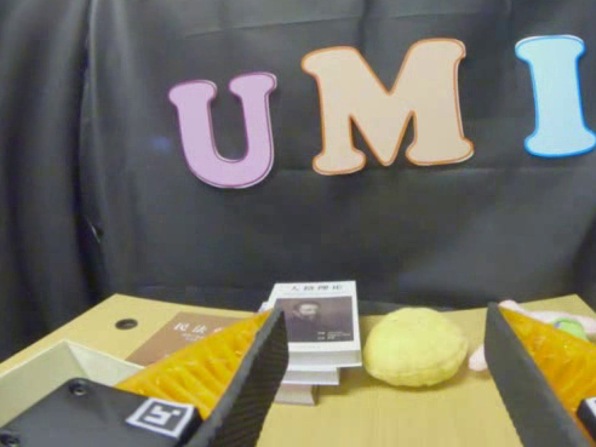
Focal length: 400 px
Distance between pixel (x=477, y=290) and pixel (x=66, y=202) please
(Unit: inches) Just about 44.9 inches.
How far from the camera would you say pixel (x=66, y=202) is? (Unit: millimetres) The depth is 1035 millimetres.
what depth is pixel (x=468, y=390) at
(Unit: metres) It's about 0.524 metres away.
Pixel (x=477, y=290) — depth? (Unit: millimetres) It's about 857 millimetres away.
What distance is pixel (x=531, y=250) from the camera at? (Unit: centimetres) Its depth is about 79.7 centimetres.
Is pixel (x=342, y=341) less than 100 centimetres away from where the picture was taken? Yes
